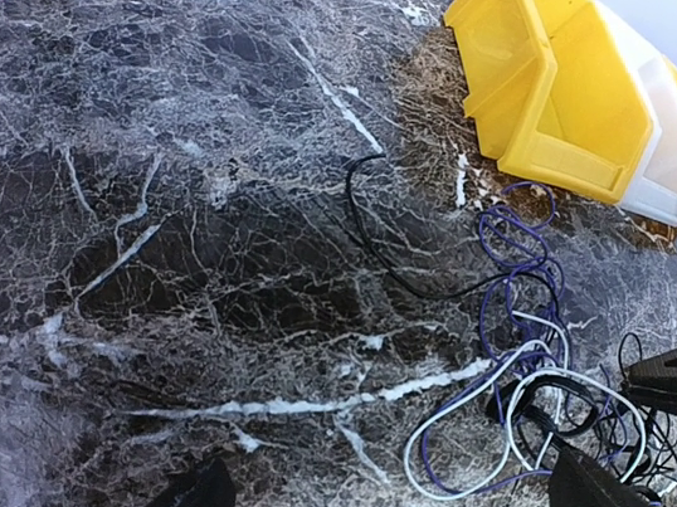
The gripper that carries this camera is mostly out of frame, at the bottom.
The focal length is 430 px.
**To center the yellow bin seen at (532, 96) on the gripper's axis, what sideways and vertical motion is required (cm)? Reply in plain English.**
The gripper should go 7.6 centimeters to the right and 7.9 centimeters up.

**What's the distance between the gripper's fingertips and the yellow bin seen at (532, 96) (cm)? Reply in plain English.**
Looks like 19.8 centimeters.

